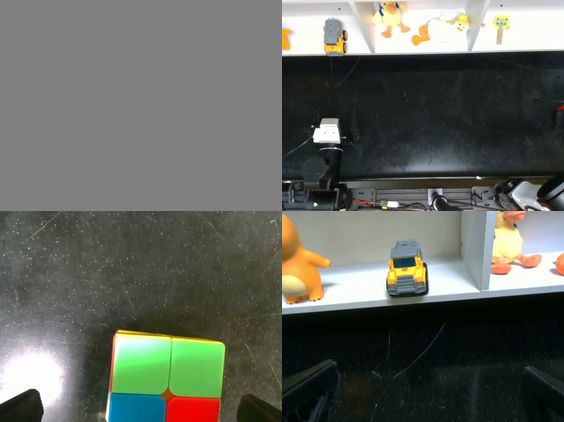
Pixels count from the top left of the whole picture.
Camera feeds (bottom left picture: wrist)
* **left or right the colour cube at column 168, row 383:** right
